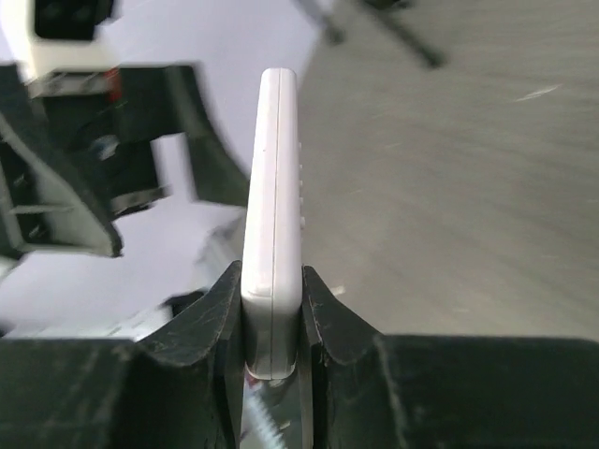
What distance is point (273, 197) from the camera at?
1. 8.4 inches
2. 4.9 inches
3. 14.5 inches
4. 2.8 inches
2. 4.9 inches
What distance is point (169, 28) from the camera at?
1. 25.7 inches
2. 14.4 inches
1. 25.7 inches
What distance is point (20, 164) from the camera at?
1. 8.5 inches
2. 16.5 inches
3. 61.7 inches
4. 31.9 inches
1. 8.5 inches
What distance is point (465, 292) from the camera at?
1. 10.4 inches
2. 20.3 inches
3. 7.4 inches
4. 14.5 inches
4. 14.5 inches
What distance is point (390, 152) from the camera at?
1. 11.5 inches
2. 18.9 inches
2. 18.9 inches
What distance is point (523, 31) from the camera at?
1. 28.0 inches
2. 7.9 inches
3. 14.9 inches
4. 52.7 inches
3. 14.9 inches
